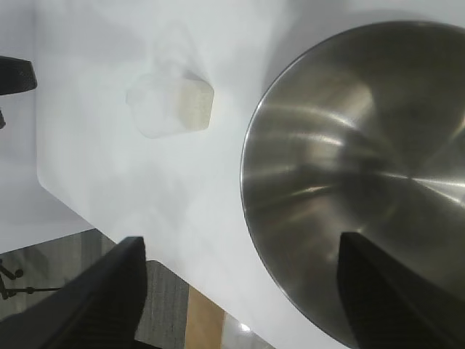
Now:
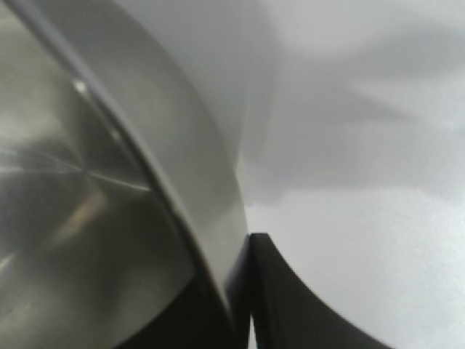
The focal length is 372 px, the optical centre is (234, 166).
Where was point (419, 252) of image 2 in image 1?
out of view
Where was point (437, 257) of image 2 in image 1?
out of view
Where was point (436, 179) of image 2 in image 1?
out of view
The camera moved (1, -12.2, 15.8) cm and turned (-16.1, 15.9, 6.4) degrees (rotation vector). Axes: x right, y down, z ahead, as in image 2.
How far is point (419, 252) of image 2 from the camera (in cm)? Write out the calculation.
Match in image 1: out of view, so can't triangulate
Depth ≈ 16.3 cm
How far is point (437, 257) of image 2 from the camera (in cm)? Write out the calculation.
Match in image 1: out of view, so can't triangulate
Depth ≈ 16.0 cm
